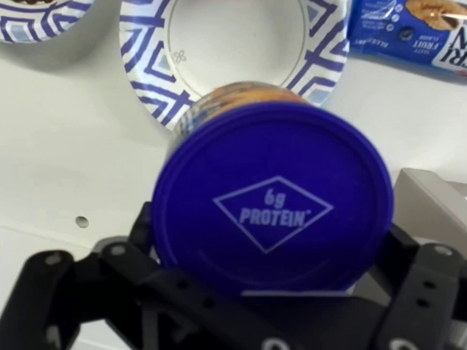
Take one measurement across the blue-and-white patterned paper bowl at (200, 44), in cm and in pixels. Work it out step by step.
Actual span ≈ 14.5 cm
Edges: (124, 64), (344, 64)
Span in the image = 344 - 124 = 220 px
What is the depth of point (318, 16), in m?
0.232
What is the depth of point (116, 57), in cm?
28.0
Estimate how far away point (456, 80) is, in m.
0.254
